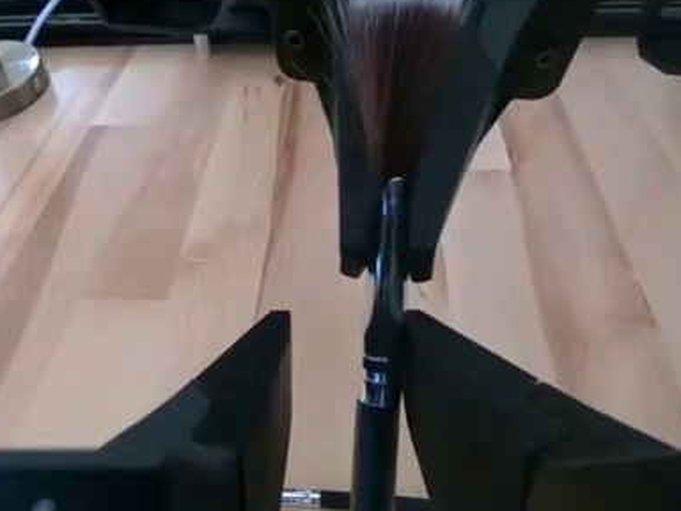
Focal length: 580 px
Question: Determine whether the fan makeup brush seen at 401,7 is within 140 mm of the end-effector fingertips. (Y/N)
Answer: Y

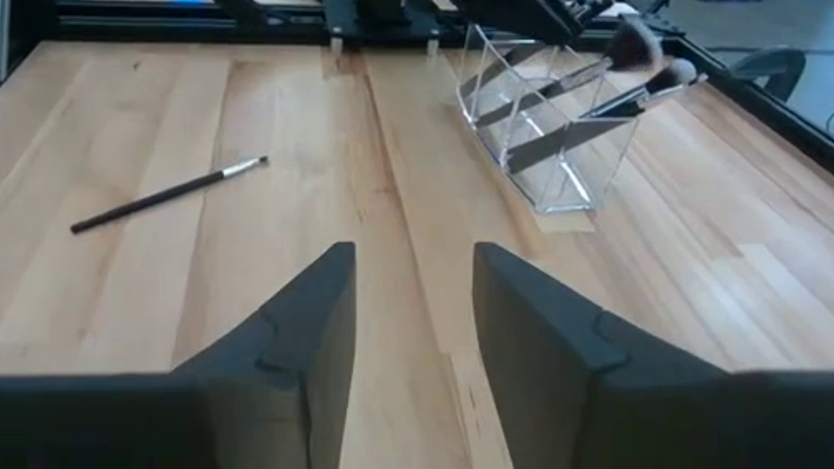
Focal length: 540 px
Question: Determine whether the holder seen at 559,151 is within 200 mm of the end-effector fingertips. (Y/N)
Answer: N

